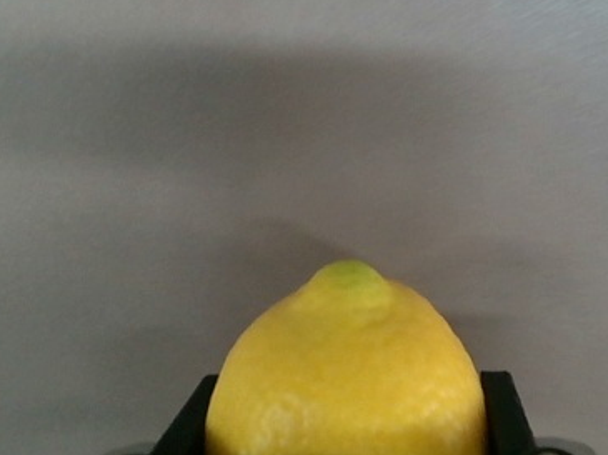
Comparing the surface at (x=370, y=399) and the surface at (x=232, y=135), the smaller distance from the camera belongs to the surface at (x=370, y=399).
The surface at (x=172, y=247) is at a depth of 19.5 cm.
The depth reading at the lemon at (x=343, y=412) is 11.9 cm.
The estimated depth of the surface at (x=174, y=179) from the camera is 18.9 cm.
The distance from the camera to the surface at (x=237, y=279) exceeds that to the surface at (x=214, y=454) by 6.1 cm.
